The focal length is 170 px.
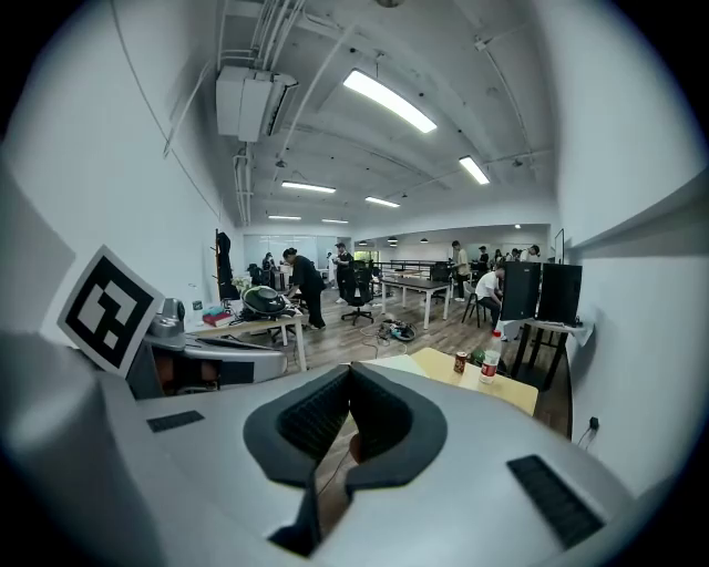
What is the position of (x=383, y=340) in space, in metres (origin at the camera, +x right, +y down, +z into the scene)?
(0.530, 0.928, 2.453)

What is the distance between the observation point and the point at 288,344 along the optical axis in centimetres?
235.6

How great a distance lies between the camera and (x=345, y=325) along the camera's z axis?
122.29 inches

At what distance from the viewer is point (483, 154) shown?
2178 millimetres

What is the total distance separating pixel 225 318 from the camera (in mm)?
1183

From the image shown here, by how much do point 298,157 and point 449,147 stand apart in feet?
10.88

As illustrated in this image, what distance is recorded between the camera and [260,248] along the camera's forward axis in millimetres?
5712

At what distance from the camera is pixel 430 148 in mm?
2683

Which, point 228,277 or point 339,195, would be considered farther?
point 339,195

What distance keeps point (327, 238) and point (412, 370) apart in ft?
19.71

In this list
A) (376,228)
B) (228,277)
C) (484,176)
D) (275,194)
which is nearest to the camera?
(228,277)

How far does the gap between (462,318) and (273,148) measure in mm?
5448

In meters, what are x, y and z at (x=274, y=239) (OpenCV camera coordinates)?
(-2.779, -1.494, 5.842)

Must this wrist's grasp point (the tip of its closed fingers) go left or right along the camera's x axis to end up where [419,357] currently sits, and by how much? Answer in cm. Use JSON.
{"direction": "right", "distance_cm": 38.3}

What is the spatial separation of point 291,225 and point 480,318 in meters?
6.35

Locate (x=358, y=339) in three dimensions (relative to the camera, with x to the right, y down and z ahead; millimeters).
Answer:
(143, 924, 2516)

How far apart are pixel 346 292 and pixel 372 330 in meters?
0.87

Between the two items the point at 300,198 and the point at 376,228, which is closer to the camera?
the point at 300,198

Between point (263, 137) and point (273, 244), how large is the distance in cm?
380.5

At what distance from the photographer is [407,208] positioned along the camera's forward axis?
570.7 centimetres

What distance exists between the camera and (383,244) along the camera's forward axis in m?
6.73

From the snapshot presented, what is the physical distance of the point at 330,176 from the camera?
14.624 feet

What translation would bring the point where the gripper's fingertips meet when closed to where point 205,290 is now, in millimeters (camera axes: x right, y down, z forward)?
(-1932, 93, 1754)

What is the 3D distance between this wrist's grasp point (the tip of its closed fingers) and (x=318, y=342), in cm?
253.1

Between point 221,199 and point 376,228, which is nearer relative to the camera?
point 221,199

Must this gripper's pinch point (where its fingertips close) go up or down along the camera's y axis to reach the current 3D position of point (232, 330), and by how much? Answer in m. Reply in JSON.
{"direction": "down", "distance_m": 0.344}

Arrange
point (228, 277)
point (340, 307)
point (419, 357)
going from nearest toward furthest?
point (419, 357), point (228, 277), point (340, 307)
